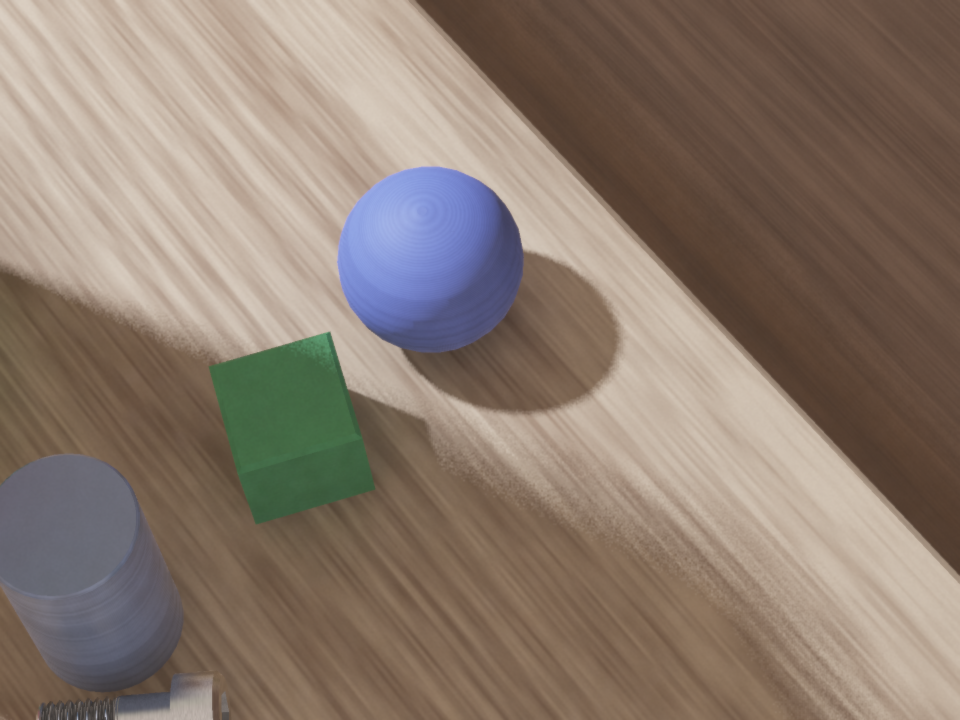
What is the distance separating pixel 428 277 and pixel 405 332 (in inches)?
0.59

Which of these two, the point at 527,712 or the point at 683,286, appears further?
the point at 683,286

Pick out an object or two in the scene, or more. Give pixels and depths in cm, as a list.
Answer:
- cylinder (86, 573): 50.1 cm

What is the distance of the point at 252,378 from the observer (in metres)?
0.55

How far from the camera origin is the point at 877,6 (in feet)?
3.28

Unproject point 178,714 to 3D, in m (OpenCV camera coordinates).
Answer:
(-0.060, 0.070, 0.519)

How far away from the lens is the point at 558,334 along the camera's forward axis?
57.5cm

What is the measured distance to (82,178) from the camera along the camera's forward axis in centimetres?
60.3

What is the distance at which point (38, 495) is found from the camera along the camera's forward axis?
510 mm

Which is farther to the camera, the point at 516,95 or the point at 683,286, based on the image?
the point at 516,95

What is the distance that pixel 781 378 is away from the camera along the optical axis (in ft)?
4.39

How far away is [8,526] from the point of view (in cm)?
50.7

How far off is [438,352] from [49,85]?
0.12 metres

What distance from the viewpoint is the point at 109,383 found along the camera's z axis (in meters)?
0.58

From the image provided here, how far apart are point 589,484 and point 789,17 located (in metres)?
0.55

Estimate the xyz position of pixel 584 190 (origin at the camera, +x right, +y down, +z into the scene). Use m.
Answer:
(0.024, -0.038, 0.592)

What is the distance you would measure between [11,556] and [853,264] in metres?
0.72

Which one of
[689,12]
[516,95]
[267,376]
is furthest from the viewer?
[516,95]
